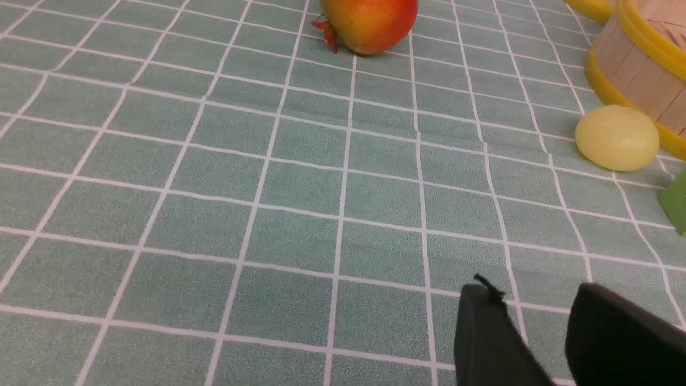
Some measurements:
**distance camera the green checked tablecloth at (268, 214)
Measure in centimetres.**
25.4cm

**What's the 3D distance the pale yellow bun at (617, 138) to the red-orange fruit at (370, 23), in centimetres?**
18.6cm

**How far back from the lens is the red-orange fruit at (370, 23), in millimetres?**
349mm

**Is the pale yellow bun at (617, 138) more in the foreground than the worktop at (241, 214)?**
no

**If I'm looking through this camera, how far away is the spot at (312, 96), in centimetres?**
33.6cm

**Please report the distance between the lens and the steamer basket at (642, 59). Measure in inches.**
14.4in

